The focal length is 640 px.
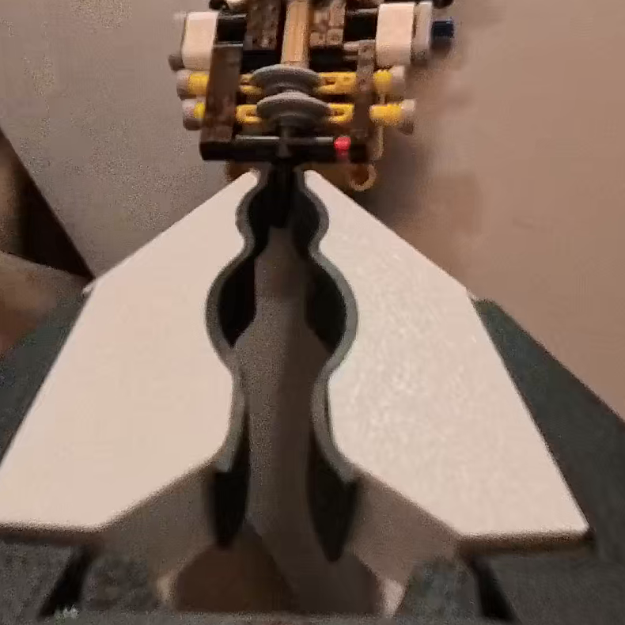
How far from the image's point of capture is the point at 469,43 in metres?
0.176

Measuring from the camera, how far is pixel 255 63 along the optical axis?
150 millimetres

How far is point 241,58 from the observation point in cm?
14.8

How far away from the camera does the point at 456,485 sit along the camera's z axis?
0.236 feet

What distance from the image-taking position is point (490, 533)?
0.068 metres

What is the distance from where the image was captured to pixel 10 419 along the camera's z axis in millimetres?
76

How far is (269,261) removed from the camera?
172 mm

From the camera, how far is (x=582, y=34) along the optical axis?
17.0cm
